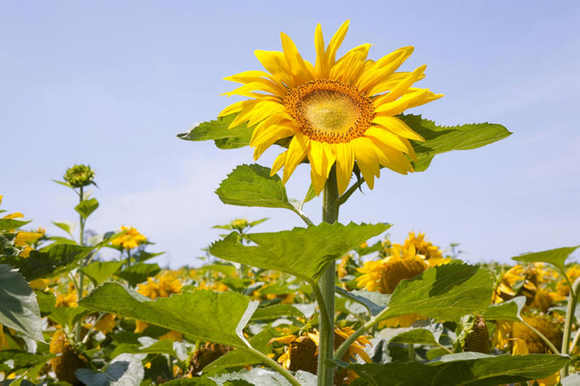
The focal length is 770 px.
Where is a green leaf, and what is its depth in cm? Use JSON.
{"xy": [297, 247], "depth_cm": 82.2}
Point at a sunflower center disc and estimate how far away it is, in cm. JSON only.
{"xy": [330, 111], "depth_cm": 96.7}
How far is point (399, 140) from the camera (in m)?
0.912
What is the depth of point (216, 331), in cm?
90.7
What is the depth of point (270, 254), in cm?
83.0
